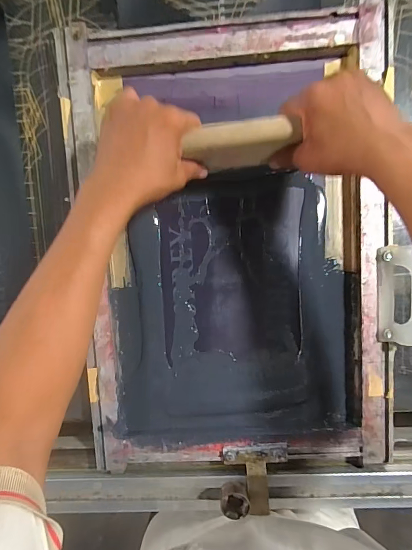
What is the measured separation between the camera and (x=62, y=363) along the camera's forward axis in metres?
0.28

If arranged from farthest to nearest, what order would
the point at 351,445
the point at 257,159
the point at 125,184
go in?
the point at 351,445, the point at 257,159, the point at 125,184

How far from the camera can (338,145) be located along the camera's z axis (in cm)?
32.1

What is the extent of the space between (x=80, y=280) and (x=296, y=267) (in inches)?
11.48

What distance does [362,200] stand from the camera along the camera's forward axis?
44.3 cm

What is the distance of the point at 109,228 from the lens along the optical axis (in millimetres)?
303

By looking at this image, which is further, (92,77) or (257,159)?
(92,77)

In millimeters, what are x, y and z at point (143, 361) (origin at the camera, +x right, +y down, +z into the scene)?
(-88, 123, 479)

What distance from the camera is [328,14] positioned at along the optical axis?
440 millimetres

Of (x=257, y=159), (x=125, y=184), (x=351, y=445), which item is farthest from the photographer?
(x=351, y=445)

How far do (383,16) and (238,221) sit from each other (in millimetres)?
278

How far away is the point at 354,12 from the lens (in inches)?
17.19

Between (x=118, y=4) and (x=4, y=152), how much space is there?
0.23 metres

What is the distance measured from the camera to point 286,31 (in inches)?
17.30

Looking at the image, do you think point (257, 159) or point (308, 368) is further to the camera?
point (308, 368)

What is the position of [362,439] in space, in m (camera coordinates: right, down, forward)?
(0.206, 0.220, 0.450)

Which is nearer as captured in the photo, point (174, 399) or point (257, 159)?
point (257, 159)

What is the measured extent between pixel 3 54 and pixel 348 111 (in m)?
0.45

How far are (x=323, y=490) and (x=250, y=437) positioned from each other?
14.0 centimetres

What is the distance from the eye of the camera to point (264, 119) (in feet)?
1.14

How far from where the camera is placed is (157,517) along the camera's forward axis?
531 millimetres

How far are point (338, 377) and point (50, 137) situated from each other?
0.51 m

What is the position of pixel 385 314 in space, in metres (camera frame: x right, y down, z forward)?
(0.225, 0.052, 0.442)
